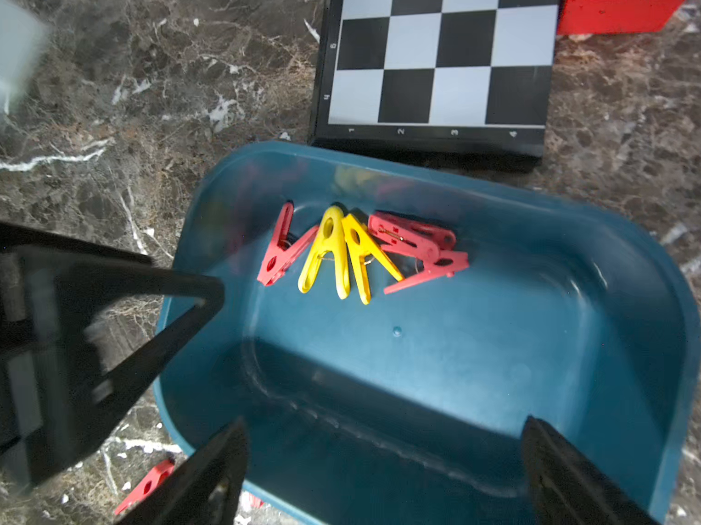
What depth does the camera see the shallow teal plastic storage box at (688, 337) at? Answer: 5 in
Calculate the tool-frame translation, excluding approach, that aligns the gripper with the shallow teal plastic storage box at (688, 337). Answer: right by 5 in, then up by 0 in
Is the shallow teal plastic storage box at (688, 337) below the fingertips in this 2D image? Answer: no
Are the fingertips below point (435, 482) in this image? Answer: no
